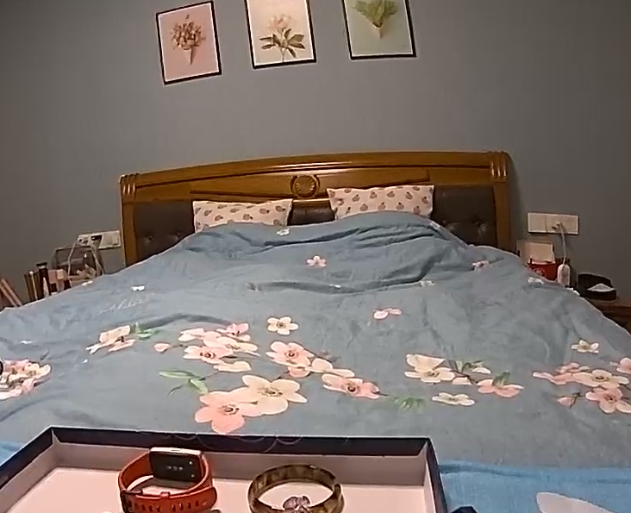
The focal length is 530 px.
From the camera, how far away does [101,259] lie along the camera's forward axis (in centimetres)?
260.8

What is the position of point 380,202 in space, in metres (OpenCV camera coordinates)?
(0.267, -0.225, 2.151)

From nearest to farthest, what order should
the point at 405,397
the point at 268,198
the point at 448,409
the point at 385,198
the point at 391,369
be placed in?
the point at 448,409, the point at 405,397, the point at 391,369, the point at 385,198, the point at 268,198

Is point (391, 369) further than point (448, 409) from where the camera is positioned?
Yes

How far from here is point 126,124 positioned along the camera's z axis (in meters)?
2.519

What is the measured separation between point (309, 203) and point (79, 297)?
1114mm

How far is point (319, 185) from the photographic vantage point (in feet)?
7.667

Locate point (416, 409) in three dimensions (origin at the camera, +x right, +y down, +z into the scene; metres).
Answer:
(0.133, 0.188, 0.647)

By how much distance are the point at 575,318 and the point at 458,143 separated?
1386mm

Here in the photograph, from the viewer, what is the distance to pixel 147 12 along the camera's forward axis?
7.964 feet

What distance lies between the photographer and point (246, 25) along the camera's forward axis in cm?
237.8

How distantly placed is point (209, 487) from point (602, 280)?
239.7 centimetres

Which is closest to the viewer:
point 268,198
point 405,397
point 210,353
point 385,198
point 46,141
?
point 405,397

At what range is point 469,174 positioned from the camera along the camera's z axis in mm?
2255

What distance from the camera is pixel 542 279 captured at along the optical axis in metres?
1.464

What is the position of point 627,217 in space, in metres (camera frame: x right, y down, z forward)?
(1.501, -0.264, 2.236)

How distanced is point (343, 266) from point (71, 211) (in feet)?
5.312

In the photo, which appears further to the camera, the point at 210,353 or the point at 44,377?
the point at 44,377

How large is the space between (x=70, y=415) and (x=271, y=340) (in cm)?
42.0

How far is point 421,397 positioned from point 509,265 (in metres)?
1.154

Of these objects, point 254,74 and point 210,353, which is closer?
point 210,353

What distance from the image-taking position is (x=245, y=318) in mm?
1009

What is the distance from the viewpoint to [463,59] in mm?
2264
